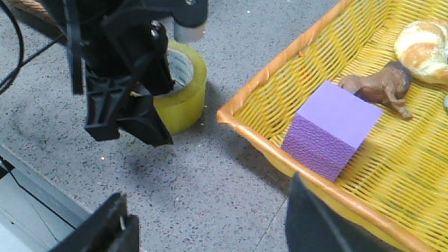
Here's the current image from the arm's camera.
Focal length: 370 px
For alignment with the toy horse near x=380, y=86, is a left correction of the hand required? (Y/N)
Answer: N
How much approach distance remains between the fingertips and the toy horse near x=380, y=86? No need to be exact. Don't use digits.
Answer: thirty-one centimetres
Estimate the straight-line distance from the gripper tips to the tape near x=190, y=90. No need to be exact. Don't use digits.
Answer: twenty-eight centimetres
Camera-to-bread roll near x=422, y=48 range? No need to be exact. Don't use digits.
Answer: forty-four centimetres
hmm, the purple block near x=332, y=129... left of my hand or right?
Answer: right
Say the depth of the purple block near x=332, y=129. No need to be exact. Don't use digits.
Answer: thirty-three centimetres
